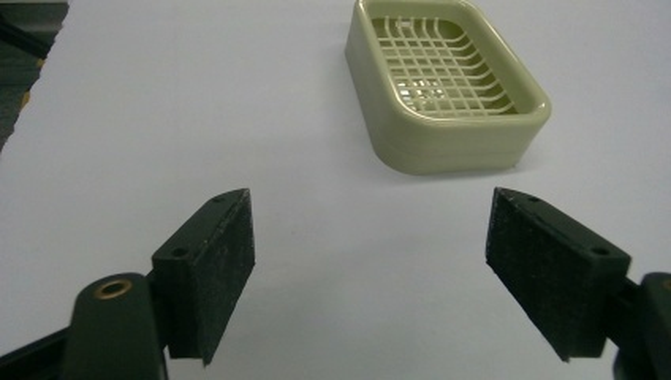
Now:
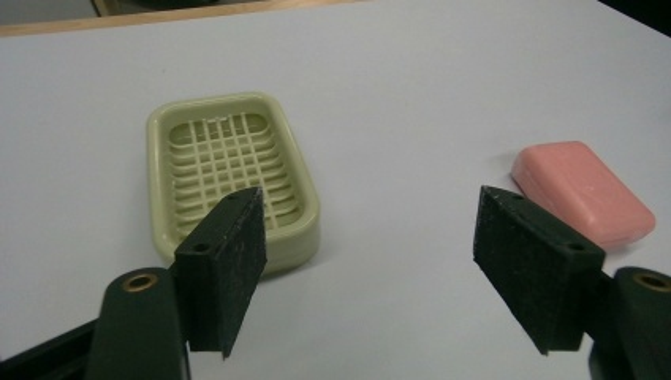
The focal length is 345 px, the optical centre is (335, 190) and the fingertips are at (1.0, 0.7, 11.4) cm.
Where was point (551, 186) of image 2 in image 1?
out of view
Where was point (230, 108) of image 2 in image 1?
[426, 10]
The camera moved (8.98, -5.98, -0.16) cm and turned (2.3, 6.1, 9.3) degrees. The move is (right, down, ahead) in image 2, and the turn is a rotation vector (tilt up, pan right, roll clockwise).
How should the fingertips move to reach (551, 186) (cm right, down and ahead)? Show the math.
In image 1: out of view, so can't triangulate
Depth ≈ 22.1 cm
Right of the camera = (x - centre x) × depth / focal length = (551 - 335) × 22.1 / 345 = 13.8 cm
Down from the camera = (y - centre y) × depth / focal length = (186 - 190) × 22.1 / 345 = -0.3 cm
Offset = (right, down, depth) - fingertips = (13.8, -0.3, 22.1) - (1.0, 0.7, 11.4) = (12.8, -1.0, 10.7) cm
If I closed now, would that point be between the fingertips? no
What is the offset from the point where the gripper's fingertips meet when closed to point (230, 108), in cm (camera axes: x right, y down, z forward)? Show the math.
In image 1: (426, 10)
Lens distortion: small
Corrected for the turn = (426, 10) rotated by (-2.3, -6.1, -9.3) degrees = (359, 21)
Disparity in x = 359 - 230 = 129 px
Pixels from centre = 359 - 335 = 24 px
Depth = (focal length × move right - pixels from centre × move ahead) / disparity = (345 × 8.98 - 24 × (-0.16)) / 129 = (3098.1 - (-3.84)) / 129 = 3101.94 / 129 = 24.0 cm
Right of the camera = (x - centre x) × depth / focal length = (230 - 335) × 24.0 / 345 = -7.3 cm
Down from the camera = (y - centre y) × depth / focal length = (108 - 190) × 24.0 / 345 = -5.7 cm
Offset = (right, down, depth) - fingertips = (-7.3, -5.7, 24.0) - (1.0, 0.7, 11.4) = (-8.3, -6.4, 12.6) cm
If I closed now, would that point be between the fingertips? no
